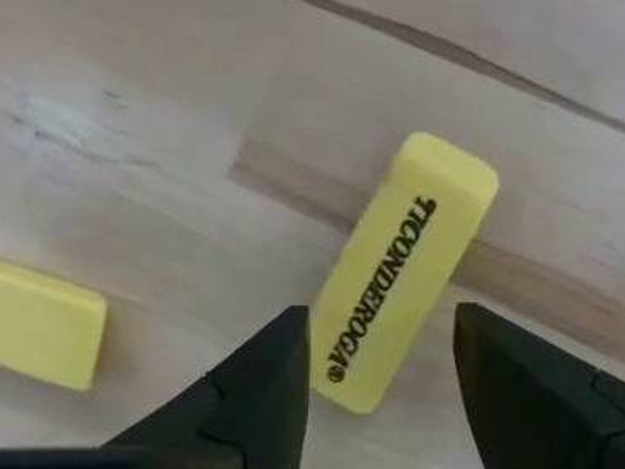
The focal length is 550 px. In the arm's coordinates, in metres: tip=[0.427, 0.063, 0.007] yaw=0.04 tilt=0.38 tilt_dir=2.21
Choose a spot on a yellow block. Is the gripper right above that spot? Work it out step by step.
Yellow block: at (416, 228)
Going straight down, the gripper lands at: (396, 328)
Error right in the picture ≈ 0.005 m
Error up in the picture ≈ 0.021 m
Picture right, in the arm's axes = (cos(yaw), sin(yaw)) = (cos(0.04), sin(0.04)) = (0.999, 0.040)
Picture up, in the arm's axes = (-sin(yaw), cos(yaw)) = (-0.040, 0.999)
Move = error right * picture right + error up * picture up = 0.005 * (0.999, 0.040) + 0.021 * (-0.040, 0.999) = (0.004, 0.021) m
New position = tip + move = (0.427, 0.063) + (0.004, 0.021) = (0.431, 0.084) m
Length of the move = sqrt(0.004^2 + 0.021^2) = 0.021 m
Lined up (within 0.02 m)? 0.021 >= 0.02, so no
